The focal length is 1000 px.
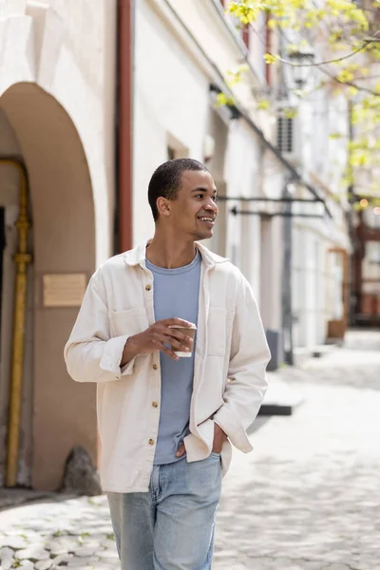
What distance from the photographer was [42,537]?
5727mm

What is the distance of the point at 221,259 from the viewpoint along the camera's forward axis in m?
3.40

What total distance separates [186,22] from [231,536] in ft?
19.5

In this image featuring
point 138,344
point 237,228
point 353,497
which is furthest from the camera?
point 237,228

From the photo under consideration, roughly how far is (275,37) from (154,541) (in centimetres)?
1509

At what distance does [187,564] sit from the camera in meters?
3.19

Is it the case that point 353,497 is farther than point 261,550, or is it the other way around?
point 353,497

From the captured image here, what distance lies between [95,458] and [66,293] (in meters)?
1.22

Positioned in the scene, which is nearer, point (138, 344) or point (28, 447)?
point (138, 344)

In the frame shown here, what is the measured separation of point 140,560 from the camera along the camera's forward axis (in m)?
3.31

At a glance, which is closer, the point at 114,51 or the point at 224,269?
the point at 224,269

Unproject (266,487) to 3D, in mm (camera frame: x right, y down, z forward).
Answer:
(576, 1527, 7523)

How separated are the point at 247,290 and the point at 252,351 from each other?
0.22 metres

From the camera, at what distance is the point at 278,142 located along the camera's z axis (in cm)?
1878

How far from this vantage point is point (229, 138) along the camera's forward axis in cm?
1288

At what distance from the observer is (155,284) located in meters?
3.31

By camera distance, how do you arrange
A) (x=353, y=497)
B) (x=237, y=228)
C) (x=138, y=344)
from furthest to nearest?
1. (x=237, y=228)
2. (x=353, y=497)
3. (x=138, y=344)

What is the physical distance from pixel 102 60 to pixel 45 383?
96.3 inches

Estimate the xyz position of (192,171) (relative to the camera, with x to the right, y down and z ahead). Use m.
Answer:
(0.01, -0.37, 3.28)

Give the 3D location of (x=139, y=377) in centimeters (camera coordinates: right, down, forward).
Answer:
(-16, 30, 321)

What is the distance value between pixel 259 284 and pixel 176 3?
857 cm

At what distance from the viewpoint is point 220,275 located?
11.0 feet

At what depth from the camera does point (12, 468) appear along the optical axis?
7332 millimetres
